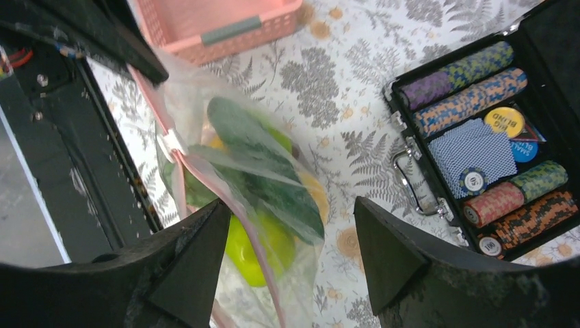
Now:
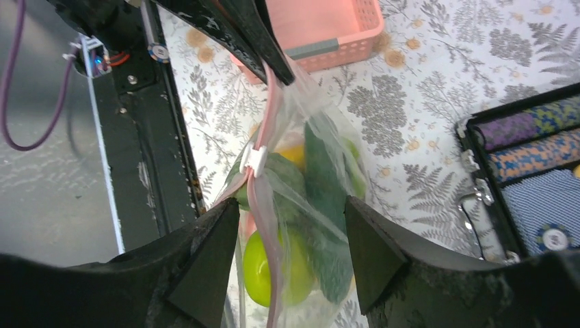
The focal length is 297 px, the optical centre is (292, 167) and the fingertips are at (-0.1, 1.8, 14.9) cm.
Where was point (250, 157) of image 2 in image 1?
[166, 142]
